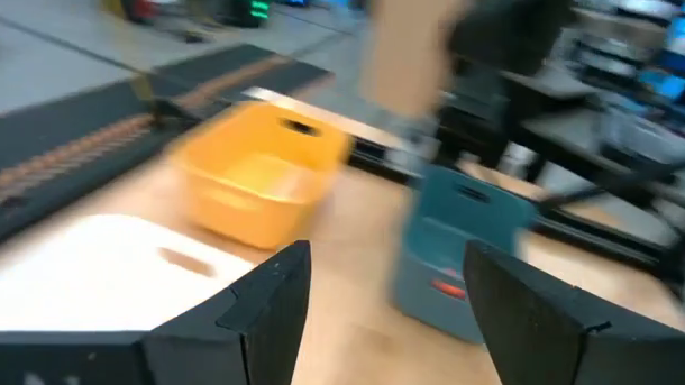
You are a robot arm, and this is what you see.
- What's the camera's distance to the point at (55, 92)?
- 84.1 inches.
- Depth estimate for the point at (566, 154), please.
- 29.7 inches.
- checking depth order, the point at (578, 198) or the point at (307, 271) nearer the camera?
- The point at (307, 271).
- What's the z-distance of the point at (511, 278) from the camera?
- 3.1 inches.
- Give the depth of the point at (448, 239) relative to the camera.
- 18.7 inches.
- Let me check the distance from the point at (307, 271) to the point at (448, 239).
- 16.0 inches.
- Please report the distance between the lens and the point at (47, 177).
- 14.9 inches.
